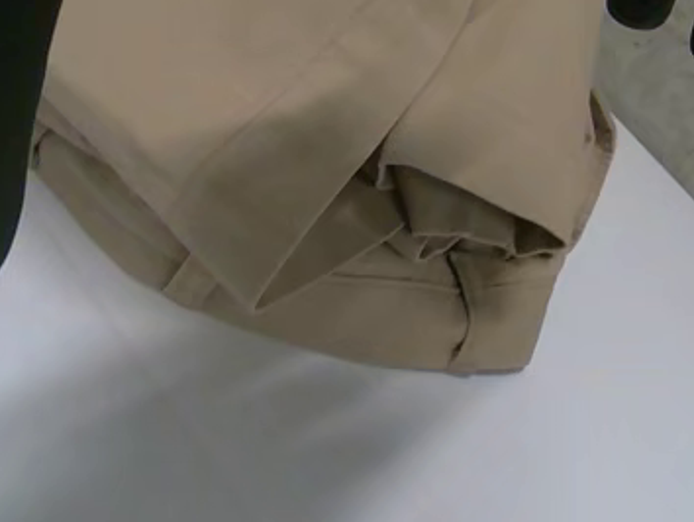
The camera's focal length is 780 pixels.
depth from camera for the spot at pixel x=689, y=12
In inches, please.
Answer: 23.9 inches.
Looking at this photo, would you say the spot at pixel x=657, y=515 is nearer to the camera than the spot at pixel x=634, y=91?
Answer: Yes.
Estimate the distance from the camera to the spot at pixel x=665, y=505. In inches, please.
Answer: 13.3 inches.
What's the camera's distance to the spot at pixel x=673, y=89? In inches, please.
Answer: 24.9 inches.
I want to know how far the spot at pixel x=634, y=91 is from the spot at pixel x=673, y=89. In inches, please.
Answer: 1.3 inches.
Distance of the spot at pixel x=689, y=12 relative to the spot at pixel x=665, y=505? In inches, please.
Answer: 17.2 inches.
